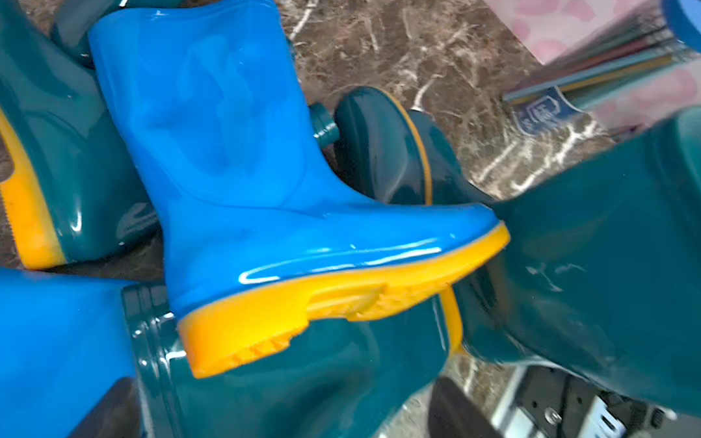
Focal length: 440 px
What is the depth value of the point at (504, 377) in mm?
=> Approx. 504 mm.
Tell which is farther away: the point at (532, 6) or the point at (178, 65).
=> The point at (532, 6).
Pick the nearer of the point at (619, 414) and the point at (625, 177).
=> The point at (625, 177).
